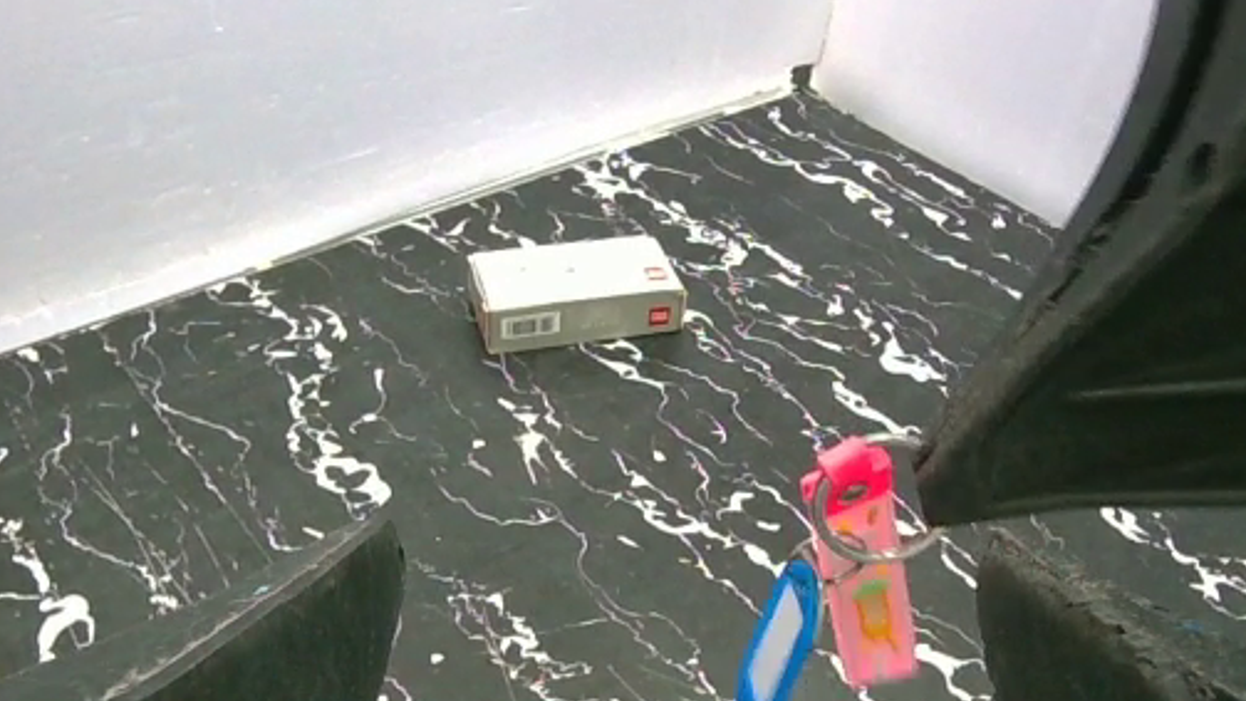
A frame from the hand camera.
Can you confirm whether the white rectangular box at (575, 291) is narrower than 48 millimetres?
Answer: no
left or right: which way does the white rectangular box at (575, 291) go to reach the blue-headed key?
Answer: right
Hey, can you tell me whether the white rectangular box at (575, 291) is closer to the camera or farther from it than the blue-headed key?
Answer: farther
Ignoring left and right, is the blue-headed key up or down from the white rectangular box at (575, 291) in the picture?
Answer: down
